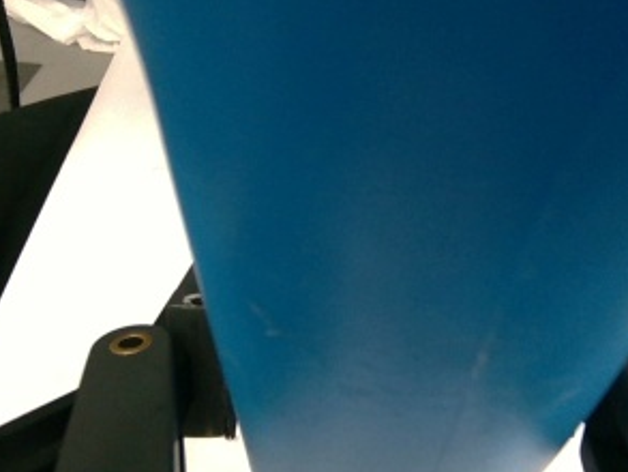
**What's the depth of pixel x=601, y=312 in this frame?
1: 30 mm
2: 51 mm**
2

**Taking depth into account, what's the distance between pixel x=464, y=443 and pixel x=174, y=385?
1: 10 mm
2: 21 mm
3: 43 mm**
3

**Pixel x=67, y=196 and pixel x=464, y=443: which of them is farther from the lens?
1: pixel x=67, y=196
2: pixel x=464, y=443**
1

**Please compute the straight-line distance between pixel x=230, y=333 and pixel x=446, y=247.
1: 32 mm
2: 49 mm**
1

